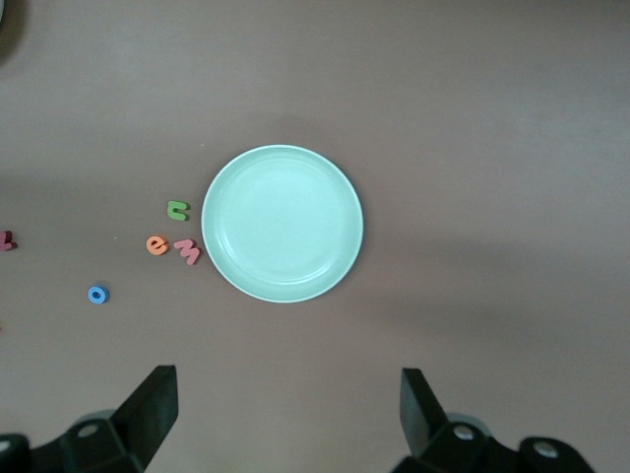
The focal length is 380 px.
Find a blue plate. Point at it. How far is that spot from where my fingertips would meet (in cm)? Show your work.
Where the fingertips would meet: pixel (292, 376), depth ≈ 16.4 cm
Blue plate: pixel (283, 216), depth ≈ 48.6 cm
Forward = object depth - fingertip depth = 48.6 - 16.4 = 32.2 cm
Right of the fingertips ≈ -3.3 cm
Down from the fingertips ≈ -8.7 cm
Distance = √(forward² + right² + down²) = √(32.2² + (-3.3)² + (-8.7)²) = 33.5 cm
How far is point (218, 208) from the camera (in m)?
0.48
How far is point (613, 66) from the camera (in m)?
0.43
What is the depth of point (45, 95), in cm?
47.2
